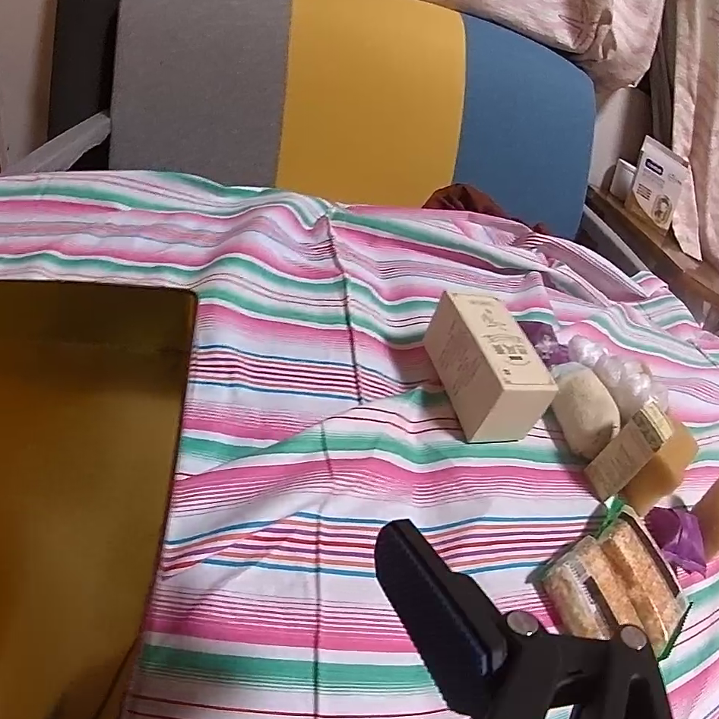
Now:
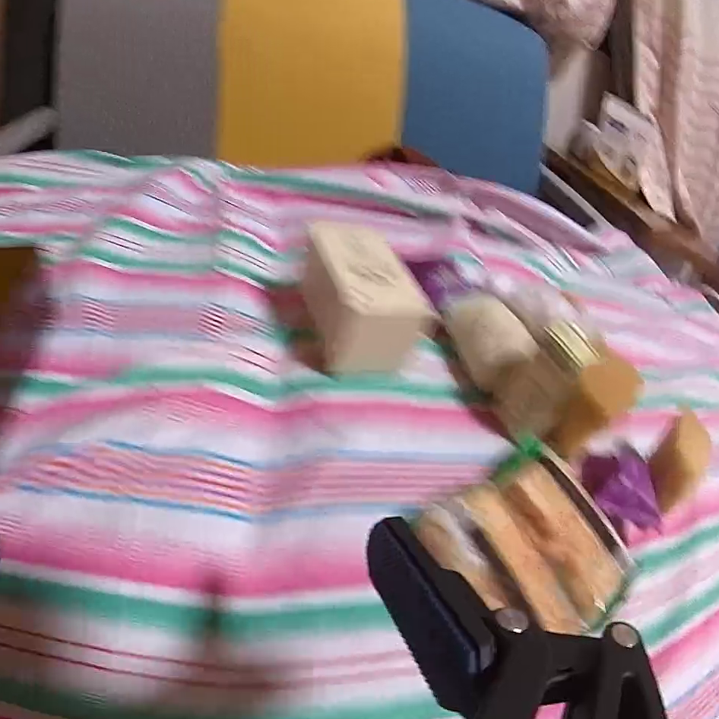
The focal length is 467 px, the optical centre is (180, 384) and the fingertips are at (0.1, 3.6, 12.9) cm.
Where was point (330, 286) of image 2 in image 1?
[466, 357]
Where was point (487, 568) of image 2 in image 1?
[598, 613]
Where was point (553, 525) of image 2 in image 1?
[635, 574]
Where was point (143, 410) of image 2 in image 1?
[318, 479]
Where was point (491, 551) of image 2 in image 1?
[598, 599]
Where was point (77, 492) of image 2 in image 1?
[260, 564]
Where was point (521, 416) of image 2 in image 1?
[609, 477]
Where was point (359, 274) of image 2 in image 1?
[495, 347]
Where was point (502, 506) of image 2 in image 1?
[603, 560]
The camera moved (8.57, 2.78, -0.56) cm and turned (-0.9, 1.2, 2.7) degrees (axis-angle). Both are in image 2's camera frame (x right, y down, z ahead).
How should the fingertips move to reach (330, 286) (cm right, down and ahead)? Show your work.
Same point in image 1: (466, 357)
Lens distortion: too large to triangulate
Depth by eye ≈ 25.6 cm
Right of the camera ≈ 8.6 cm
Down from the camera ≈ -5.6 cm
From the fingertips = (right, down, depth) - fingertips = (8.6, -5.6, 25.6) - (0.1, 3.6, 12.9) = (8.5, -9.2, 12.7) cm
Between the fingers? no
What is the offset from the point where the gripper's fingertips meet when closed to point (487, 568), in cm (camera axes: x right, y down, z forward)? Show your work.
Same point in image 1: (598, 613)
Lens distortion: too large to triangulate
Depth by eye ≈ 15.5 cm
Right of the camera ≈ 13.0 cm
Down from the camera ≈ 7.8 cm
From the fingertips = (right, down, depth) - fingertips = (13.0, 7.8, 15.5) - (0.1, 3.6, 12.9) = (12.9, 4.2, 2.6) cm
Between the fingers? no
